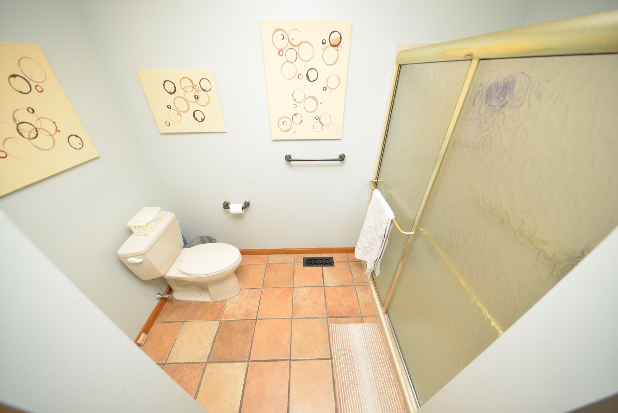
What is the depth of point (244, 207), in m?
1.842
